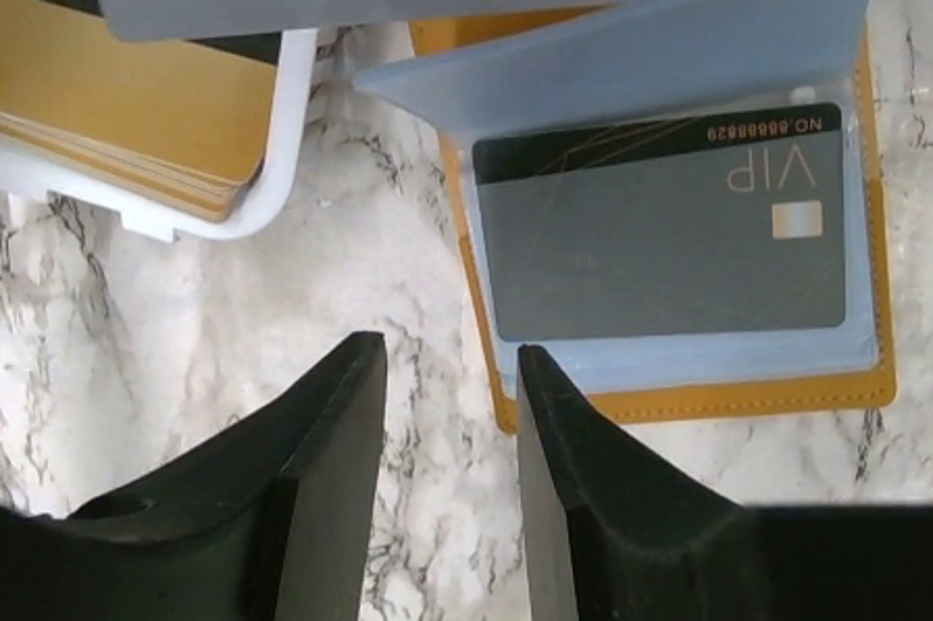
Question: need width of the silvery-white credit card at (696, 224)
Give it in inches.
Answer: 2.1 in.

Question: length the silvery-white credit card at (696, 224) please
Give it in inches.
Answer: 3.3 in.

